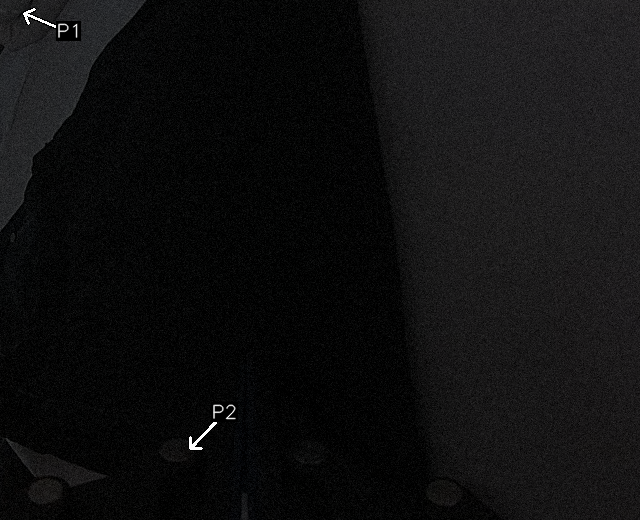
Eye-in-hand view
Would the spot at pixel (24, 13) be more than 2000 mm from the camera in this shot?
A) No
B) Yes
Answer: A)
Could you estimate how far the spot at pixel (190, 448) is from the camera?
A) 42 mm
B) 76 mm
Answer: B)
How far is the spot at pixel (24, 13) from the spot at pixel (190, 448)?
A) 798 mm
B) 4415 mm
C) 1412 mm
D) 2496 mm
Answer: C)
